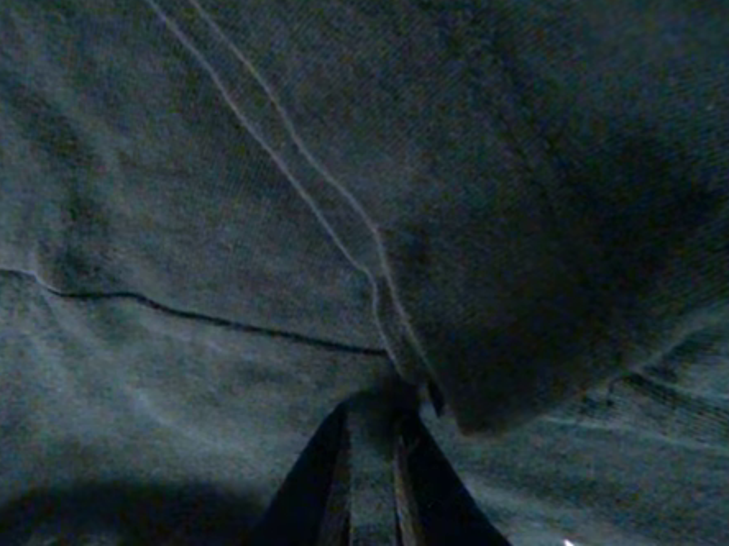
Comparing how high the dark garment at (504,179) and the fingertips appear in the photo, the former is higher.
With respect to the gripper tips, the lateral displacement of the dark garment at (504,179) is 0.019 meters right.
